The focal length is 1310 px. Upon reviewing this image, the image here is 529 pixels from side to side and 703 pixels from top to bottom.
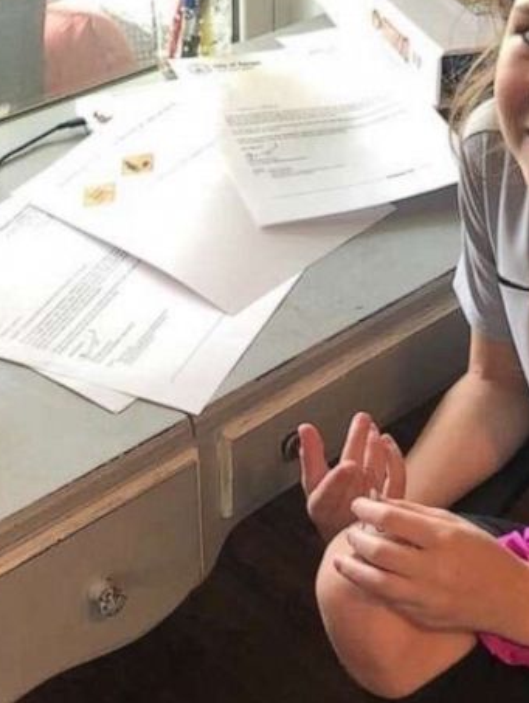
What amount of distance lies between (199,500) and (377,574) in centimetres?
18

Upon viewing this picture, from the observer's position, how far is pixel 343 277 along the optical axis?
104 cm

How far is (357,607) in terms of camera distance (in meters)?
0.85

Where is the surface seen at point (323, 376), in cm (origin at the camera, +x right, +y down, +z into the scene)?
(4, 2, 100)

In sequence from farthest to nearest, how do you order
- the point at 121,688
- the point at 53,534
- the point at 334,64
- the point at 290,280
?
the point at 121,688 > the point at 334,64 > the point at 290,280 > the point at 53,534

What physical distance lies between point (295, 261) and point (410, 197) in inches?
5.2

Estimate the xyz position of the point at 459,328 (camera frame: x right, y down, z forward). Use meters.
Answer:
(0.17, -0.02, 1.11)

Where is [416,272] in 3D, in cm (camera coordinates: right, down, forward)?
(12, -6, 106)

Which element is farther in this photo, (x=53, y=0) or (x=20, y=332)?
(x=53, y=0)

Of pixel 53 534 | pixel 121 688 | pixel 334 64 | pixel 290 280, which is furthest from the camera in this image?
pixel 121 688

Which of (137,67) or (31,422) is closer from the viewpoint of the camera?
(31,422)

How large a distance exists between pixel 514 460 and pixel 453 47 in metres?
0.37

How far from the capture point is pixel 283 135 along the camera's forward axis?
1174 mm

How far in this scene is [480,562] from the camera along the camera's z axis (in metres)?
0.82

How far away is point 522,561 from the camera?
2.77ft

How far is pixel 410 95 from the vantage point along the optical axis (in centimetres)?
122

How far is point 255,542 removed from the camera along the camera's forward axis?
66.6 inches

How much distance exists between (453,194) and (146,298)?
0.31 metres

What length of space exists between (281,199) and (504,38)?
29 centimetres

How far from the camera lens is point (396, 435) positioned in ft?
4.75

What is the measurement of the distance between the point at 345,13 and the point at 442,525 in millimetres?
676

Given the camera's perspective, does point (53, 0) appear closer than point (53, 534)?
No

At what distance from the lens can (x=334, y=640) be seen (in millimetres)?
882
